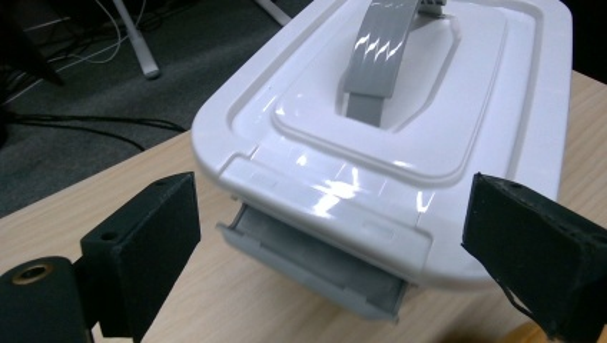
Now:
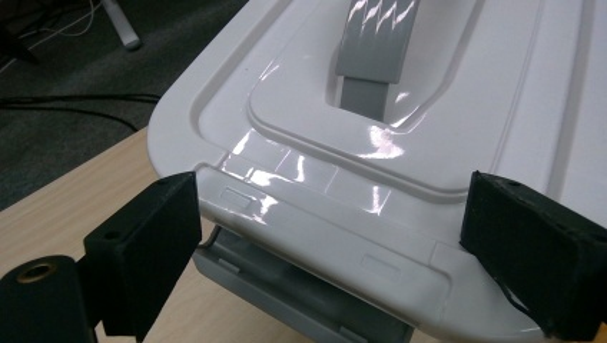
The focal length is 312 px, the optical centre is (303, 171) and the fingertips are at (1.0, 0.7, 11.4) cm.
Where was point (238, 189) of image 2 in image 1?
[265, 174]
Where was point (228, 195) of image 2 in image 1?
[257, 178]
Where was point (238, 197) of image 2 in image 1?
[265, 180]
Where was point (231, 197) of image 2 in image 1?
[259, 180]
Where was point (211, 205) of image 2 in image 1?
[242, 185]
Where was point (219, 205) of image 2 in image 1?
[250, 185]
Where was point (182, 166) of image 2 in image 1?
[220, 156]
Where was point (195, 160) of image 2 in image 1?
[231, 151]
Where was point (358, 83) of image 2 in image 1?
[361, 98]
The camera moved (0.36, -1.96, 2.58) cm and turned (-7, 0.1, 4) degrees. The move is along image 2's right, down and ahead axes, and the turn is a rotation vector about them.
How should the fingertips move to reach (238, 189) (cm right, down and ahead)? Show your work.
In image 1: (265, 174)
Lens distortion: small
With the camera's turn undone = (265, 174) rotated by (7, -0.1, -4) degrees = (263, 138)
Shift in y = 138 - 189 = -51 px
Pixels from centre = 138 - 171 = -33 px
Depth = (focal length × move down - pixels from centre × move ahead) / shift = (312 × (-1.96) - (-33) × 2.58) / (-51) = (-611.52 - (-85.14)) / (-51) = -526.38 / (-51) = 10.3 cm
Right of the camera = (x - centre x) × depth / focal length = (238 - 303) × 10.3 / 312 = -2.1 cm
Down from the camera = (y - centre y) × depth / focal length = (189 - 171) × 10.3 / 312 = 0.6 cm
Offset = (right, down, depth) - fingertips = (-2.1, 0.6, 10.3) - (1.0, 0.7, 11.4) = (-3.1, -0.1, -1.1) cm
Would the fingertips close on that exact spot? maybe
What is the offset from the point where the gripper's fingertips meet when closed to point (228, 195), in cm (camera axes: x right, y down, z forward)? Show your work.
In image 1: (257, 178)
Lens distortion: small
With the camera's turn undone = (257, 178) rotated by (7, -0.1, -4) degrees = (256, 143)
Shift in y = 143 - 195 = -52 px
Pixels from centre = 143 - 171 = -28 px
Depth = (focal length × move down - pixels from centre × move ahead) / shift = (312 × (-1.96) - (-28) × 2.58) / (-52) = (-611.52 - (-72.24)) / (-52) = -539.28 / (-52) = 10.4 cm
Right of the camera = (x - centre x) × depth / focal length = (228 - 303) × 10.4 / 312 = -2.5 cm
Down from the camera = (y - centre y) × depth / focal length = (195 - 171) × 10.4 / 312 = 0.8 cm
Offset = (right, down, depth) - fingertips = (-2.5, 0.8, 10.4) - (1.0, 0.7, 11.4) = (-3.5, 0.1, -1.0) cm
Would the fingertips close on that exact spot? maybe
